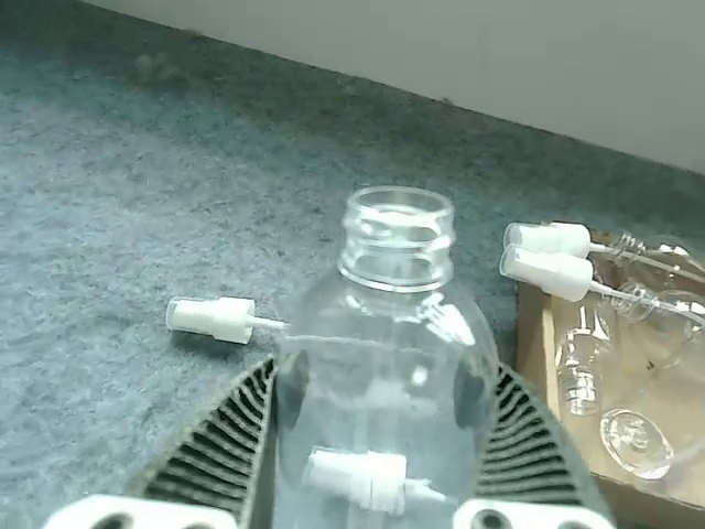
(1) the pale wall at (496, 56) further than 0.26 m from cam
Solution: Yes.
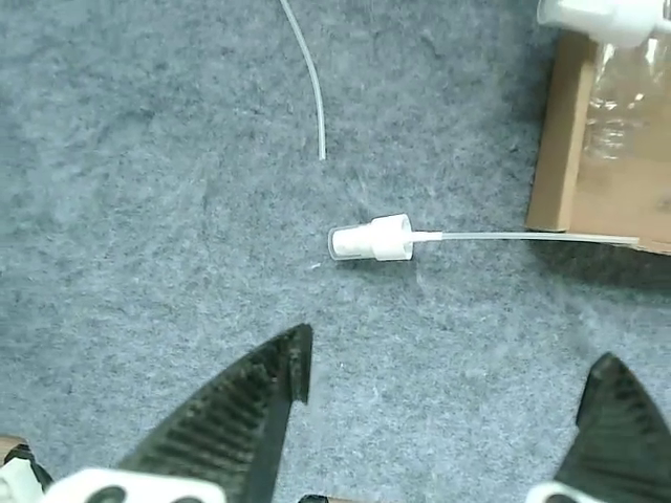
(2) the cardboard box at (550, 135) further than 0.2 m from cam
Solution: Yes.
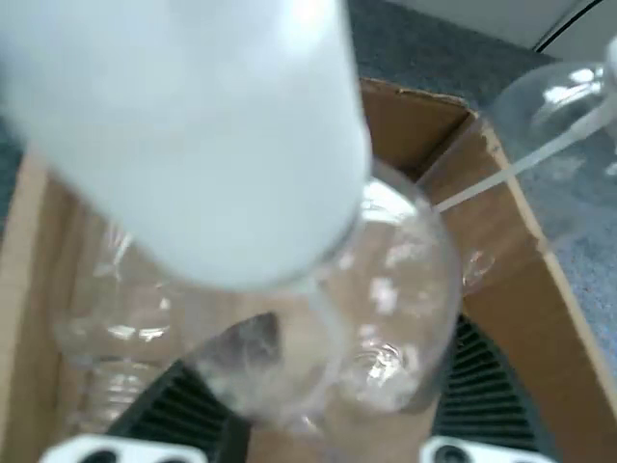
(3) pixel (173, 437) further than 0.2 m from cam
Solution: No.
